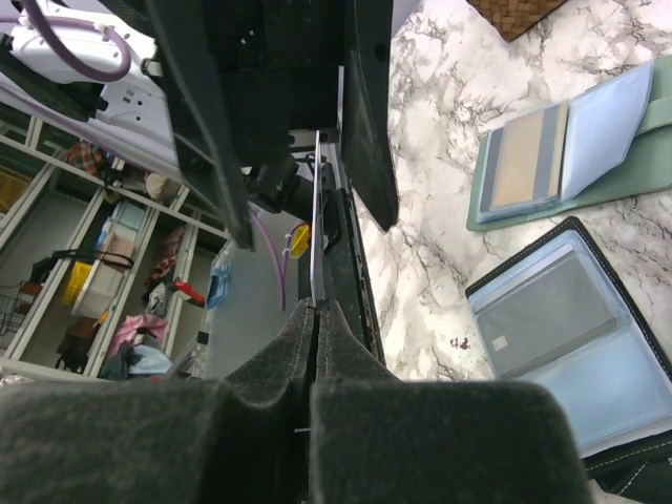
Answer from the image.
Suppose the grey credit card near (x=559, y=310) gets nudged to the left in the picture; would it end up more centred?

yes

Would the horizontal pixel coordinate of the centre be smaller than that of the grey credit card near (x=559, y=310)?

yes

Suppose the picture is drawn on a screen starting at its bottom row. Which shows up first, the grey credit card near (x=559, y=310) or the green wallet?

the grey credit card

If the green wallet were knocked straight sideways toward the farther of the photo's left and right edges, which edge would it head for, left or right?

left

